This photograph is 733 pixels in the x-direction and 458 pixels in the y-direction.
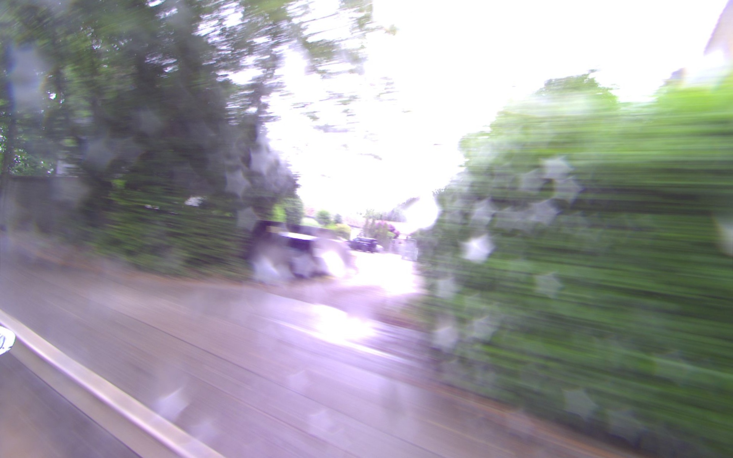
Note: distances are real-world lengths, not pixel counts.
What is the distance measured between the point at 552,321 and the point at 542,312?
11cm

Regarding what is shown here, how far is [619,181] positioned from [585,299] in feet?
2.97

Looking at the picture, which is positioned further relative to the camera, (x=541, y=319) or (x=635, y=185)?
(x=541, y=319)

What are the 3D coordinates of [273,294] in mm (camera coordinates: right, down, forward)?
(-2323, 1300, 9201)

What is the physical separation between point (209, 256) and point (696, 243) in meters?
9.59

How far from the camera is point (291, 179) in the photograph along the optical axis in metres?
10.8

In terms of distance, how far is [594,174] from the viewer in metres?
3.01

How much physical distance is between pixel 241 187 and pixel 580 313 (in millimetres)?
8963

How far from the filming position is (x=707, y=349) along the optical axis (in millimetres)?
2571

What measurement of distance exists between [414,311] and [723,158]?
6949 mm

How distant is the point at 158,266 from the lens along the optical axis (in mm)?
8769

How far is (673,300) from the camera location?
107 inches

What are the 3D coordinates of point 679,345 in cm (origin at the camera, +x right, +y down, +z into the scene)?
(216, 71, 261)

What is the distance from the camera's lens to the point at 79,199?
30.9 feet

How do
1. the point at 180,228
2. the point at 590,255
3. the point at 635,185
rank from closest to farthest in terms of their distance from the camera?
the point at 635,185 < the point at 590,255 < the point at 180,228

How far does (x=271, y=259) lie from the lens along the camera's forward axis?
38.0ft

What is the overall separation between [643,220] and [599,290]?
601mm

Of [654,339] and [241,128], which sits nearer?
[654,339]

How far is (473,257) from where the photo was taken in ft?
13.2

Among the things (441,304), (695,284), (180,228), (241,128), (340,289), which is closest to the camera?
(695,284)

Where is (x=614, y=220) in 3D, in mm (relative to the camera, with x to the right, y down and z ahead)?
(1908, -139, 2920)

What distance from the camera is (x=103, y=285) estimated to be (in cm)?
674
